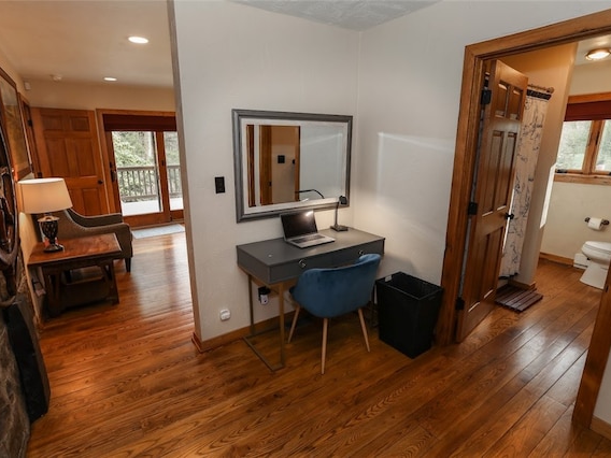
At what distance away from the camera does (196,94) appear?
2.06m

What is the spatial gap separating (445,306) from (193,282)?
185 centimetres

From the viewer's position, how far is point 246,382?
2.16 metres

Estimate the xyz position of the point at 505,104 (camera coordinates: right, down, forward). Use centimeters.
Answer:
(141, -88, 240)

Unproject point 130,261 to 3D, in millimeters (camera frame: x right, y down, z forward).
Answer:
(-2194, 412, 4152)

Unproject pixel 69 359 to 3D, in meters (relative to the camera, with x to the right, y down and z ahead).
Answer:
(-1.69, 0.94, 2.36)

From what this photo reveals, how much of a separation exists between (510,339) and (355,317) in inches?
47.6

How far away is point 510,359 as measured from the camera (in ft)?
7.88

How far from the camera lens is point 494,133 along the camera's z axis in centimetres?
233

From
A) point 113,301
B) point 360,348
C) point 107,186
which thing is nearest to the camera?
point 360,348

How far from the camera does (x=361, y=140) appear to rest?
285cm

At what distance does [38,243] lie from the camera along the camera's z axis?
325 cm

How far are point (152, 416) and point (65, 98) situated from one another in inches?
193

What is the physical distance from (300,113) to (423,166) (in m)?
0.98

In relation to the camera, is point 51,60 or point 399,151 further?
point 51,60

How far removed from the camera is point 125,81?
476 cm

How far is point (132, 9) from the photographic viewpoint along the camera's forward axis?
2.19 meters

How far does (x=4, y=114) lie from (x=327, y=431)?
327 centimetres

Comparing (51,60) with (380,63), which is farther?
(51,60)

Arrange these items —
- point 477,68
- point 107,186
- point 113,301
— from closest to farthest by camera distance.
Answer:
point 477,68 < point 113,301 < point 107,186

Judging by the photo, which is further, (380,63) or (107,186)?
(107,186)

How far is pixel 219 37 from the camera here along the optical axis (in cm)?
207

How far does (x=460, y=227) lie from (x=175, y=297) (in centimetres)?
269
